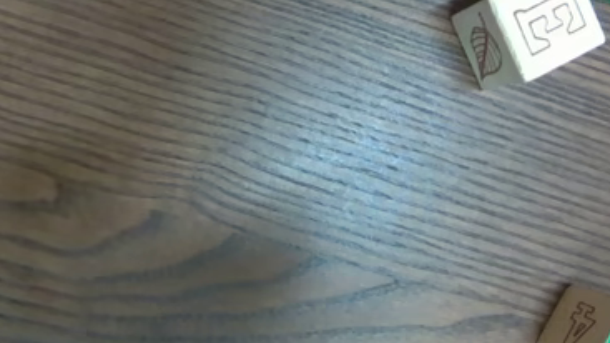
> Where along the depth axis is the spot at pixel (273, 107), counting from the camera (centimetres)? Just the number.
20.0
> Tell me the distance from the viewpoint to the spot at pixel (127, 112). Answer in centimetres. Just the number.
19.1
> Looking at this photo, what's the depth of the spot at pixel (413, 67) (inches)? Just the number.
8.2
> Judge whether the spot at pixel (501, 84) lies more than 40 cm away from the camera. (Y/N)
N
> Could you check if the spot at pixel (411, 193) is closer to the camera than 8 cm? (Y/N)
N
